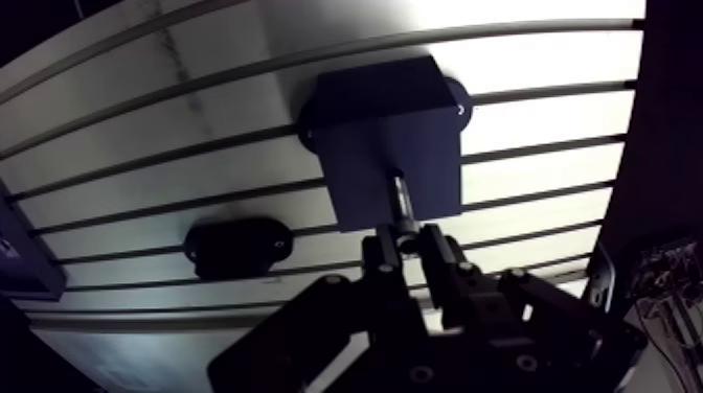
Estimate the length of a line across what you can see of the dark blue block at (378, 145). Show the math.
Actual span ~ 7.5 cm
Endpoints: (316, 155), (460, 133)
Apparent span = sqrt((460 - 316)**2 + (155 - 133)**2) = 146 px
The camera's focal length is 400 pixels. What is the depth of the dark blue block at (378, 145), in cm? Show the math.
Distance = focal length * actual span / apparent span = 400 * 7.5 / 146 = 20.5 cm
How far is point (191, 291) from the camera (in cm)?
40.7
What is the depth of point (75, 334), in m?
0.48
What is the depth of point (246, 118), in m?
0.27
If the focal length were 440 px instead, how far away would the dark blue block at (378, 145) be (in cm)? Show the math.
Distance = focal length * actual span / apparent span = 440 * 7.5 / 146 = 22.6 cm
